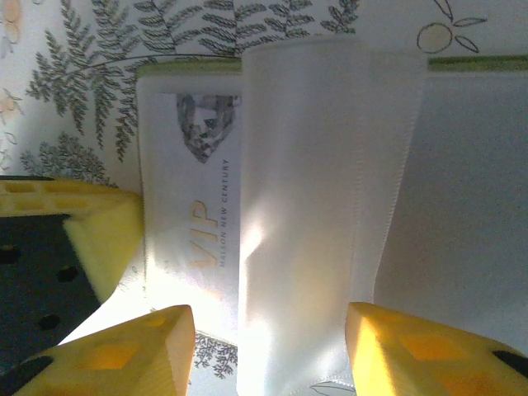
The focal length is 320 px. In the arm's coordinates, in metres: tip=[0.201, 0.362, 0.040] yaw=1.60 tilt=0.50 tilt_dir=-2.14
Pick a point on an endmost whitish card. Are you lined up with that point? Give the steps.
Endmost whitish card: pixel (193, 156)
Spot straight below the gripper: (285, 301)
Gap right in the picture ≈ -0.038 m
Gap up in the picture ≈ 0.047 m
Picture right, in the arm's axes = (cos(yaw), sin(yaw)) = (cos(1.60), sin(1.60)) = (-0.029, 1.000)
Picture up, in the arm's axes = (-sin(yaw), cos(yaw)) = (-1.000, -0.029)
Move = gap right × picture right + gap up × picture up = -0.038 × (-0.029, 1.000) + 0.047 × (-1.000, -0.029) = (-0.046, -0.039) m
Goal = tip + move = (0.201, 0.362) + (-0.046, -0.039) = (0.155, 0.323) m
Length of the move = √((-0.046)² + (-0.039)²) = 0.060 m
Lined up (within 0.02 m)? 0.060 ≥ 0.02, so no
